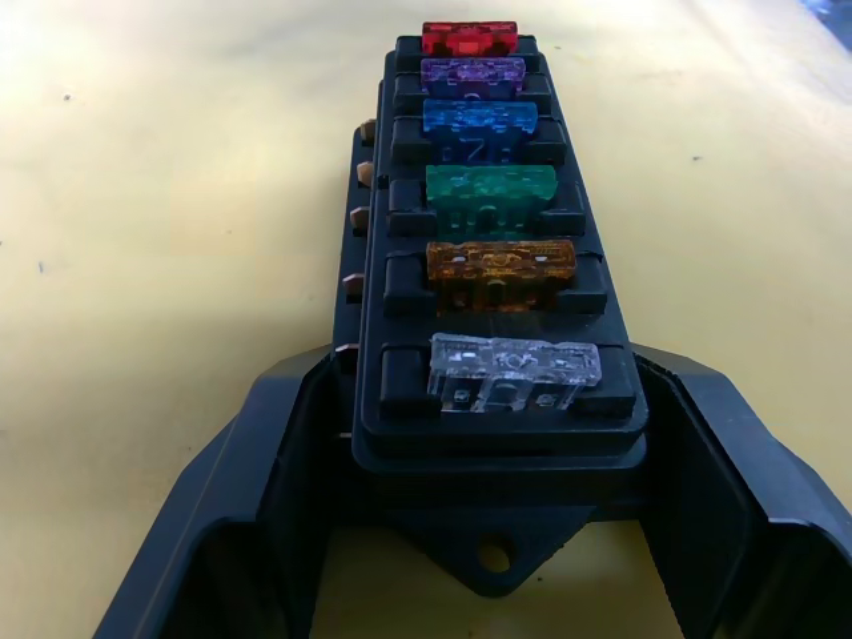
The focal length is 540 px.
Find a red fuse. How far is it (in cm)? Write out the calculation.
Pixel: (445, 39)
Edge pixels: (422, 39), (517, 39)
Size in the image = 517 - 422 = 95 px
Actual size: about 2.2 cm
Depth = focal length * actual size / size in the image = 540 * 2.2 / 95 = 12.5 cm
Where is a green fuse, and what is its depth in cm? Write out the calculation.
Pixel: (498, 200)
Edge pixels: (429, 201), (549, 201)
Size in the image = 549 - 429 = 120 px
Actual size: about 2.0 cm
Depth = focal length * actual size / size in the image = 540 * 2.0 / 120 = 9.0 cm
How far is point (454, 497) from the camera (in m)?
0.074
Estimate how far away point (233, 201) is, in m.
0.128
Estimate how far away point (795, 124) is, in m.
0.171
